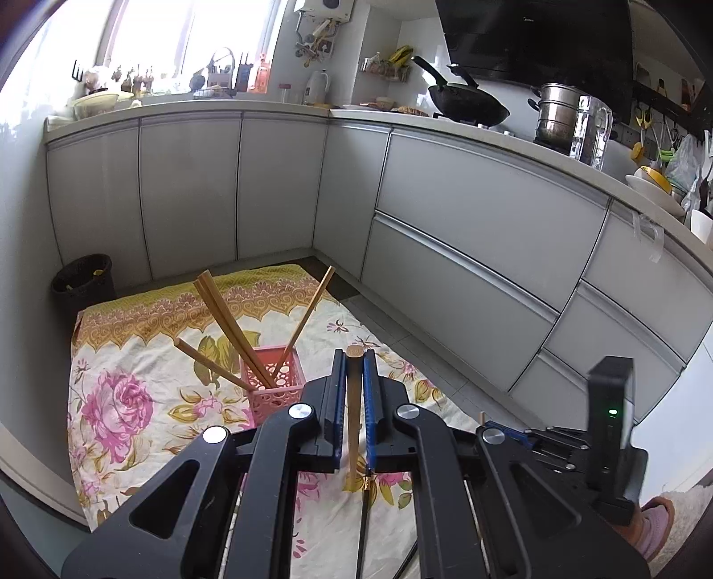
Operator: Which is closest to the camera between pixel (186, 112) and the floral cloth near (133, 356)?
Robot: The floral cloth near (133, 356)
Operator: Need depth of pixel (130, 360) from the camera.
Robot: 355 millimeters
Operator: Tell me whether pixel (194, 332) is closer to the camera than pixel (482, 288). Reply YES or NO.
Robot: YES
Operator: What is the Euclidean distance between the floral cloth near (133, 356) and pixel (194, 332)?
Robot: 136 millimeters
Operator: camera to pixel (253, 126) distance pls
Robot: 884 millimeters
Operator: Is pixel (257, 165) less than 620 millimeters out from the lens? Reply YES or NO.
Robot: NO
